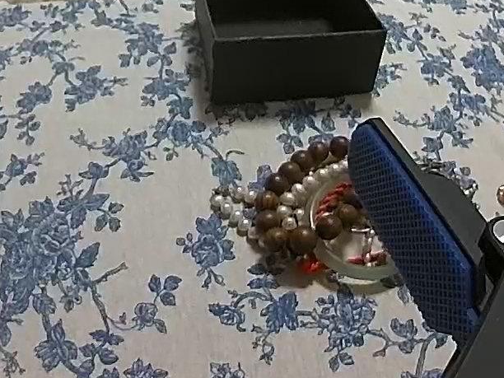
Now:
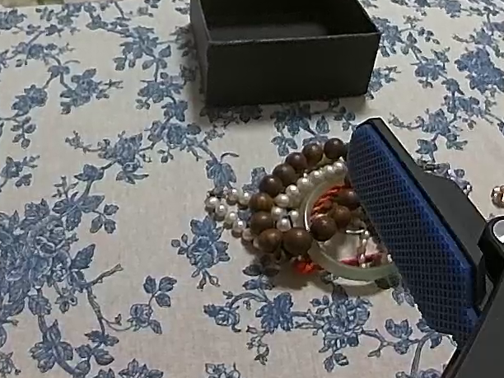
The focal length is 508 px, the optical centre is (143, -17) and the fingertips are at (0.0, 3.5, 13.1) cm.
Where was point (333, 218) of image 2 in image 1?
[339, 217]
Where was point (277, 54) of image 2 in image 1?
[282, 51]
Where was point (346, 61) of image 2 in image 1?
[351, 58]
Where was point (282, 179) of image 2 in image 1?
[288, 178]
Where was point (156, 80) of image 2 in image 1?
[161, 77]
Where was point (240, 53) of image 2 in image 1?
[245, 50]
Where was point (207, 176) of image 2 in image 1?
[213, 174]
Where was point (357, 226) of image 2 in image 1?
[363, 224]
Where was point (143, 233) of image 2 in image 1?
[148, 231]
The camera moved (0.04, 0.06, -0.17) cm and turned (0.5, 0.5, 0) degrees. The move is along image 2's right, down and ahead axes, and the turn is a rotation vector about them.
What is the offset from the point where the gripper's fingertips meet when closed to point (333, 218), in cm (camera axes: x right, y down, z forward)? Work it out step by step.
Match in image 1: (339, 217)
Lens distortion: too large to triangulate
Estimated depth ≈ 23.4 cm
Right of the camera ≈ 10.0 cm
Down from the camera ≈ 12.4 cm
Offset = (right, down, depth) - fingertips = (10.0, 12.4, 23.4) - (0.0, 3.5, 13.1) = (10.0, 8.9, 10.3) cm
If I closed now, would that point be between the fingertips? no
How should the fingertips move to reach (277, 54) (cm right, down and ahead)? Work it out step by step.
Match in image 1: (282, 51)
Lens distortion: small
Without the rotation = (282, 51) rotated by (-0.5, -0.5, 0) degrees = (277, 55)
Parallax in y = 55 - 54 = 1 px, too small to triangulate
Estimated depth ≈ 33.7 cm
Right of the camera ≈ 9.1 cm
Down from the camera ≈ 4.9 cm
Offset = (right, down, depth) - fingertips = (9.1, 4.9, 33.7) - (0.0, 3.5, 13.1) = (9.1, 1.4, 20.6) cm
If I closed now, would that point be between the fingertips? no
